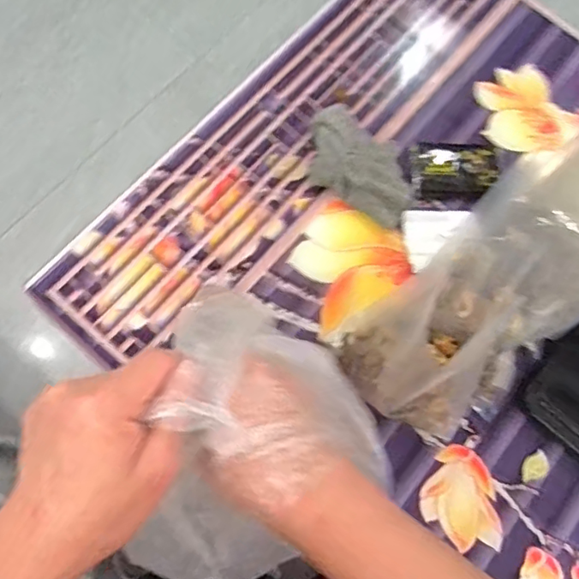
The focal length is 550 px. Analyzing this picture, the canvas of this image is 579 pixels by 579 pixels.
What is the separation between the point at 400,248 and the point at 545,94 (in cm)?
30.9

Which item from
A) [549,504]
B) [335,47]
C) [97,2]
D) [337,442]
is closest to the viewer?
[337,442]

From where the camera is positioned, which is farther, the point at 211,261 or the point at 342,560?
the point at 211,261

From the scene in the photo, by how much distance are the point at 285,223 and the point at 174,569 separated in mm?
451

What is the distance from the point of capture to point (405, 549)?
0.969 ft

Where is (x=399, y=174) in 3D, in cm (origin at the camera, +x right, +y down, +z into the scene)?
(14.0, -14.6, 70.2)

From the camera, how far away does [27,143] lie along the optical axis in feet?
4.70

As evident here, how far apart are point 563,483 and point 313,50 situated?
63.2 cm

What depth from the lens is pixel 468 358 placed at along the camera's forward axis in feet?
1.80

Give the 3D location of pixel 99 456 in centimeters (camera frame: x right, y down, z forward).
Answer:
(-8.9, 7.8, 25.8)

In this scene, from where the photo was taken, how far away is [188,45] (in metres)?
1.50

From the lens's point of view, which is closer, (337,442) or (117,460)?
(117,460)

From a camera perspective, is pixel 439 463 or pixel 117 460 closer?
pixel 117 460

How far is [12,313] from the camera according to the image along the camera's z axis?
1.35 metres

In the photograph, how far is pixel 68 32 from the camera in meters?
1.51

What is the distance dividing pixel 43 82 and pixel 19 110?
10.0 cm

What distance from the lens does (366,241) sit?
693 millimetres

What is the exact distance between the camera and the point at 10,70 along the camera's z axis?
1.48 metres

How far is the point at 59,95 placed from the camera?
1474 millimetres

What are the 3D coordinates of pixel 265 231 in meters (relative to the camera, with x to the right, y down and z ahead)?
(-0.031, -0.072, 0.690)

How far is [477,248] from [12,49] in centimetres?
146.6

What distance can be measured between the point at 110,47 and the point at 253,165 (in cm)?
103.2

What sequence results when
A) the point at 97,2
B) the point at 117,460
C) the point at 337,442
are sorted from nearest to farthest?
the point at 117,460
the point at 337,442
the point at 97,2
